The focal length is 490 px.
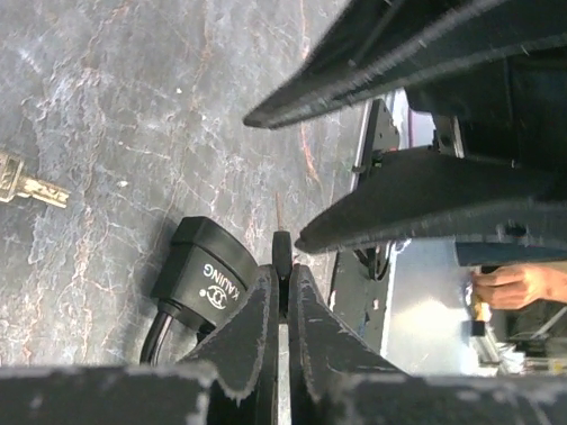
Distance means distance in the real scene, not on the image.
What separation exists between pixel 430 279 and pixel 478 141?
49.9 centimetres

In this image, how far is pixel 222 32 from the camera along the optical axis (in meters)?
0.327

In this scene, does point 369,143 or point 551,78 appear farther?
point 369,143

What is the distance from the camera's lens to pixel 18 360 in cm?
19.1

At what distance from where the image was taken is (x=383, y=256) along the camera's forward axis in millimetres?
514

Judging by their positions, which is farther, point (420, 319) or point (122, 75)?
point (420, 319)

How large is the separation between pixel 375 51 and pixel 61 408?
0.152 m

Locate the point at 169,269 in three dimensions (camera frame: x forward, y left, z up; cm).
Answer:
(24.7, 5.8, -2.9)

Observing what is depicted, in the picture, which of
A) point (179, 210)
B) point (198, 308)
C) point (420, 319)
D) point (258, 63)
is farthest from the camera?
point (420, 319)

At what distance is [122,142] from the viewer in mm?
245

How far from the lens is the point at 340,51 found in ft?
0.569

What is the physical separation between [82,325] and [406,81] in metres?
0.169

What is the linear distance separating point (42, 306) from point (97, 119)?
9.0 cm

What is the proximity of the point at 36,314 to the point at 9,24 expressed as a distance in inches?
4.74

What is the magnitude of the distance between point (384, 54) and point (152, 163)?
5.90 inches

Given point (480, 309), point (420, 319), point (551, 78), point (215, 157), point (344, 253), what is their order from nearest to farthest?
point (551, 78) < point (215, 157) < point (344, 253) < point (420, 319) < point (480, 309)

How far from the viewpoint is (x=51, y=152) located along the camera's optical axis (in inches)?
8.34

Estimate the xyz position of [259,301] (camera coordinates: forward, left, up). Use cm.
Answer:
(10.9, 0.5, -2.0)

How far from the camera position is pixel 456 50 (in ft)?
0.469

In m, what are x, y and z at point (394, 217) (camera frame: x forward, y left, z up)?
(0.185, -0.042, -0.002)

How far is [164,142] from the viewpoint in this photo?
10.67 inches

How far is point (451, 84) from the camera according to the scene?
189 mm

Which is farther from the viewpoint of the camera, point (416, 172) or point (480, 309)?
point (480, 309)
